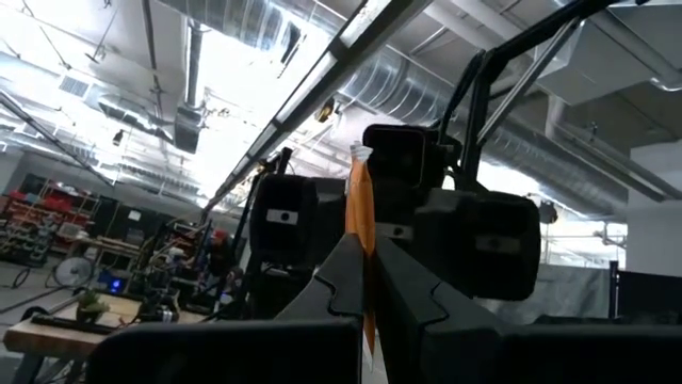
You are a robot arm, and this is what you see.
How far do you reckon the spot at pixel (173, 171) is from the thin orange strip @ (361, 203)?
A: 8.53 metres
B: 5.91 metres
B
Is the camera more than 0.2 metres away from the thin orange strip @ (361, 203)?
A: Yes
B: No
B
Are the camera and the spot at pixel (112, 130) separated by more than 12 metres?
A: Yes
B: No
B
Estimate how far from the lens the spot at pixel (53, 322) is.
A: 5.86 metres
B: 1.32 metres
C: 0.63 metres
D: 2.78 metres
B
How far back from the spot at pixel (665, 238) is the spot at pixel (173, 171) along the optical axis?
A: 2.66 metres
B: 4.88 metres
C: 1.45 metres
A
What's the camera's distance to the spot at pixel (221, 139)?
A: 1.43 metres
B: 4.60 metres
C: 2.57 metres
B
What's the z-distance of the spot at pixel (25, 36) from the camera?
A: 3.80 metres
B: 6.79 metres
A
